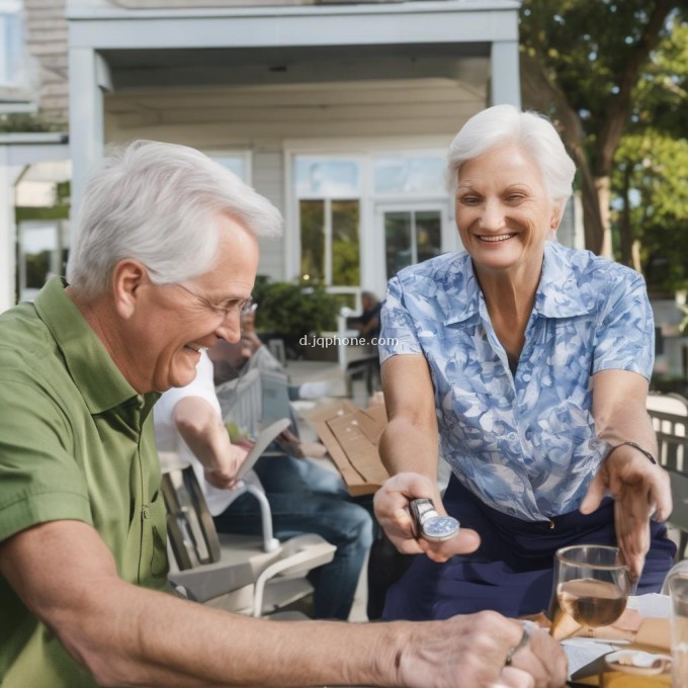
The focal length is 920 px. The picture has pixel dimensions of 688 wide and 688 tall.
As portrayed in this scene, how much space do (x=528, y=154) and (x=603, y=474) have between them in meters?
0.77

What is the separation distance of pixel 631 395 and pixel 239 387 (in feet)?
8.63

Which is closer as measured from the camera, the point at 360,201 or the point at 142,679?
the point at 142,679

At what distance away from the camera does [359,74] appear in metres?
6.80

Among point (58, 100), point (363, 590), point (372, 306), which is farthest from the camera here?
point (372, 306)

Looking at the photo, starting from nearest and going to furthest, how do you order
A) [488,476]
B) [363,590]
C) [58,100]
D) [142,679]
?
[142,679] < [488,476] < [363,590] < [58,100]

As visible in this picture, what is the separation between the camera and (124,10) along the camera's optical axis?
6.18 meters

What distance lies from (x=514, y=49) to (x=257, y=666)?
5514mm

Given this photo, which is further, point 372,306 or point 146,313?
point 372,306

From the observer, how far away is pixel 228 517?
367cm

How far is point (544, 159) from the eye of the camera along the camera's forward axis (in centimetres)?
209

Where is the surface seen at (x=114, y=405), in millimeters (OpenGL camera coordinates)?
(-394, -105, -1590)

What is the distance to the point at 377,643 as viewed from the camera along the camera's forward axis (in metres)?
1.15

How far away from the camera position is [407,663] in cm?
113

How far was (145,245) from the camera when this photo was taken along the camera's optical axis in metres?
1.50

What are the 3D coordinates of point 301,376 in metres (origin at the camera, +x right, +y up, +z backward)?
(-0.33, -0.25, -7.13)

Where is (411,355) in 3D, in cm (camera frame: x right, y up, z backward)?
(15, -3, -213)

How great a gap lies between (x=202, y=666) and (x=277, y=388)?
3.45m

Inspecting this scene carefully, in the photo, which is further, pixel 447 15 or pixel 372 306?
pixel 372 306

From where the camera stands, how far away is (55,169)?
707 cm

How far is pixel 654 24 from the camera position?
37.5ft

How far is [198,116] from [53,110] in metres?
2.36

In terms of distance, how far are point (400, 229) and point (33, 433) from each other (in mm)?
8818
